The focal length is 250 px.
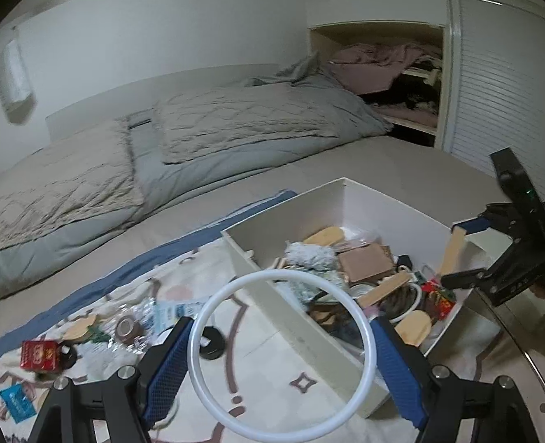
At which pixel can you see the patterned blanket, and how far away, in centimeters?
[274,383], 26.9 centimeters

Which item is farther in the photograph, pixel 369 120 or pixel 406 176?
pixel 369 120

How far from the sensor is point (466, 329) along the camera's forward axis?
0.917 feet

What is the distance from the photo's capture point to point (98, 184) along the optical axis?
60.2cm

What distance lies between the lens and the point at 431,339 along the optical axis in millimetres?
286

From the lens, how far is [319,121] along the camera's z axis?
3.164 feet

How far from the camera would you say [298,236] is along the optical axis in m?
0.47

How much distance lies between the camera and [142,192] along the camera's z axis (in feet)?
2.20

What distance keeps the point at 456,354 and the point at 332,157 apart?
0.80 m

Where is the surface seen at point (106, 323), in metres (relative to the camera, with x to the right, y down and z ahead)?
(-0.280, 0.159, 0.329)

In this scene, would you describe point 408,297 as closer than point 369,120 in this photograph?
Yes

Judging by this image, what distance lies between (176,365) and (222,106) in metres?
0.92

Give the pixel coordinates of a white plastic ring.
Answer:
(282, 355)

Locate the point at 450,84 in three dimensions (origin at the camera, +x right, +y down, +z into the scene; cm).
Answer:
(72.3, -60.9, 74.8)

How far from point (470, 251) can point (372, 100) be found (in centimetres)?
118.5

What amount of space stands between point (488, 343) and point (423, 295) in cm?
14.9

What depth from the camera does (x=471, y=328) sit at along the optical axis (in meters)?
0.28

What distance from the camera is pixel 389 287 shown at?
31.6 cm

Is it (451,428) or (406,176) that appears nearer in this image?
(451,428)
